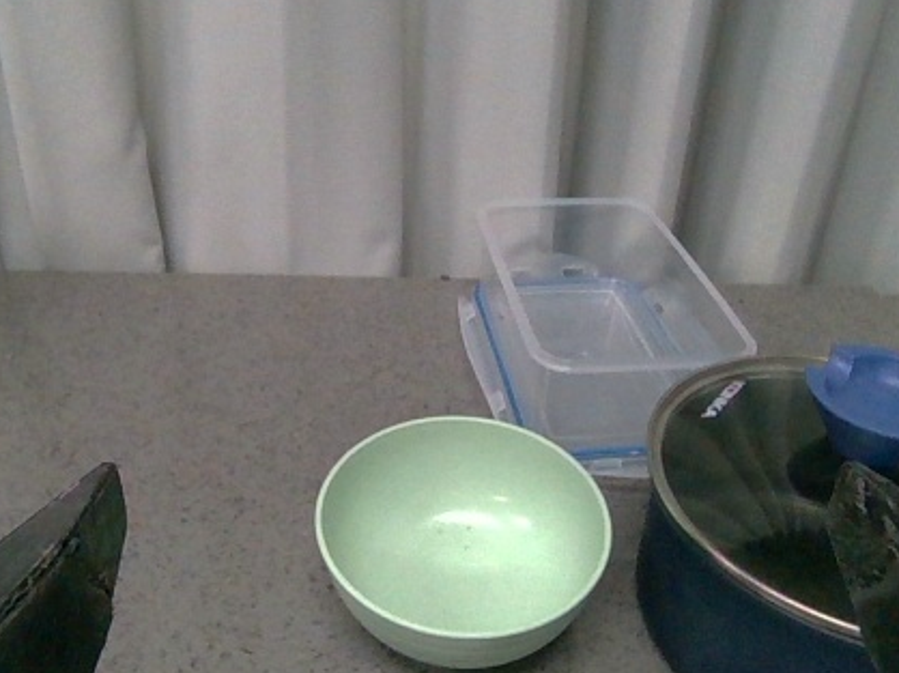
[request] What's the distance to the pot @ x=732, y=648 from the camera position? No need to be exact.
[reply] 34 centimeters or so.
[request] Which way should you move, and how far in each direction, so you point directly at the pot @ x=732, y=648? No need to be exact.
[reply] 13 centimeters to the right and 23 centimeters down.
